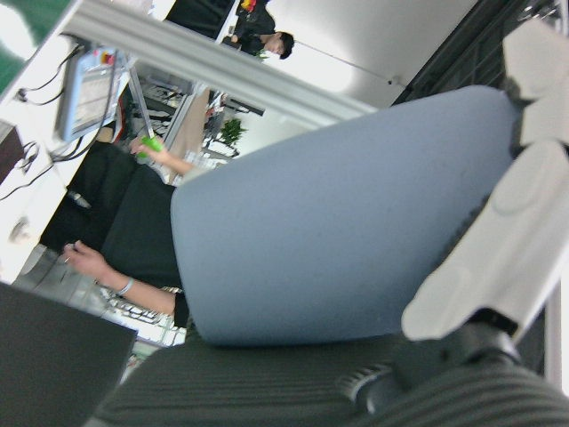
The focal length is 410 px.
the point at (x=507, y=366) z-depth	0.07 metres
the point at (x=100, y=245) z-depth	1.36 metres
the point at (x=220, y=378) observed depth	0.10 metres
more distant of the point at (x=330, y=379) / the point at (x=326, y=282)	the point at (x=326, y=282)
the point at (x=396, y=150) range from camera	0.11 metres
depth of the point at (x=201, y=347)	0.12 metres
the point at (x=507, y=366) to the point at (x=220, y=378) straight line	0.06 metres
